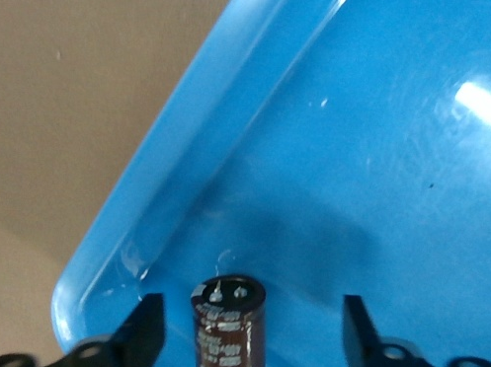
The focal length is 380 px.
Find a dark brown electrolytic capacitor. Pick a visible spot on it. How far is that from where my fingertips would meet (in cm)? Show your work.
Where the fingertips would meet: at (252, 322), depth: about 16.4 cm
Dark brown electrolytic capacitor: at (227, 339), depth: about 13.4 cm
Ahead = object depth - fingertip depth = 13.4 - 16.4 = -3.0 cm
Right of the fingertips: about -0.7 cm
Down from the fingertips: about -0.5 cm
Total distance = sqrt(ahead^2 + right^2 + down^2) = sqrt((-3.0)^2 + (-0.7)^2 + (-0.5)^2) = 3.1 cm
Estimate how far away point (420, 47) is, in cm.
13.2
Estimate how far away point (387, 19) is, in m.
0.13
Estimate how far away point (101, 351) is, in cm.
11.1
